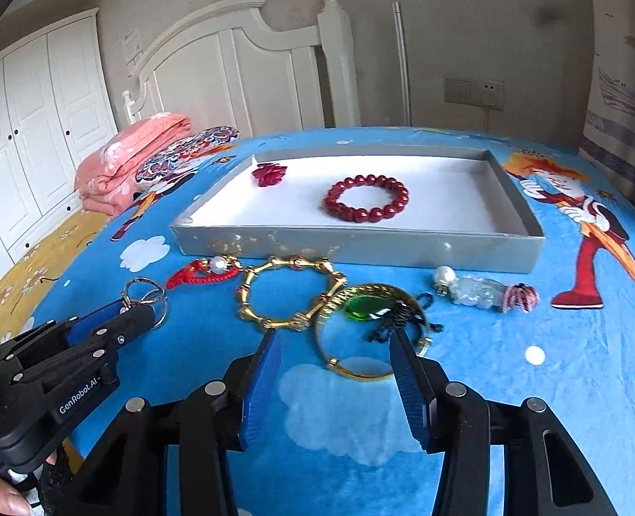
deeper of pixel (474, 381) and pixel (165, 394): Pixel (165, 394).
pixel (265, 485) depth (from camera): 9.1 cm.
depth of pixel (182, 150): 71.3 cm.
proximity winner pixel (308, 281) vs pixel (331, 367): Pixel (331, 367).
pixel (255, 179) camera depth: 33.0 cm.
est. distance pixel (308, 281) to pixel (182, 150): 73.9 cm.
